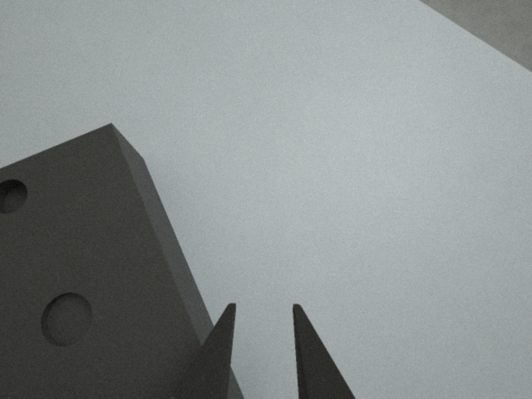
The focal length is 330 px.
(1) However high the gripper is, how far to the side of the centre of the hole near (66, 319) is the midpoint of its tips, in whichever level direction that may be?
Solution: 3.5 inches.
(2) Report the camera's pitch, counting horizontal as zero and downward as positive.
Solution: 74 degrees.
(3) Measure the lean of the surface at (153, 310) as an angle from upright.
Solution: 90 degrees.
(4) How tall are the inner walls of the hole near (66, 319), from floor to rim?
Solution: 0.2 inches.
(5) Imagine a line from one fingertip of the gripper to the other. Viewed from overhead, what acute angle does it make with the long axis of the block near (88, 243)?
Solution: 63 degrees.
